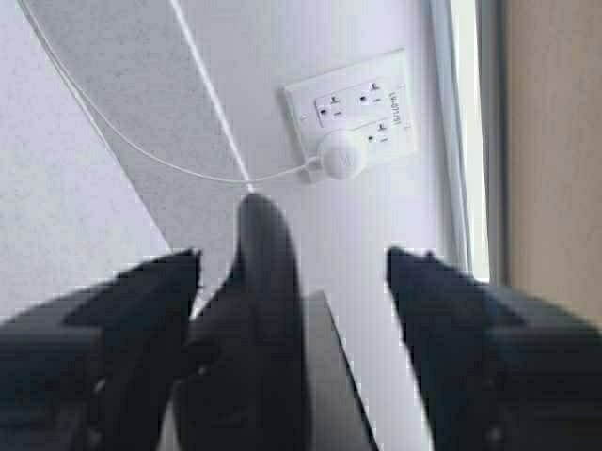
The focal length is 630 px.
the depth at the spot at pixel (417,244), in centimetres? 57.2 centimetres.
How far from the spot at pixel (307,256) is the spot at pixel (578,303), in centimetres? 23.2 centimetres.
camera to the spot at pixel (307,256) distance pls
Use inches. 21.8 inches.
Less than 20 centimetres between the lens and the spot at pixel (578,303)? No.
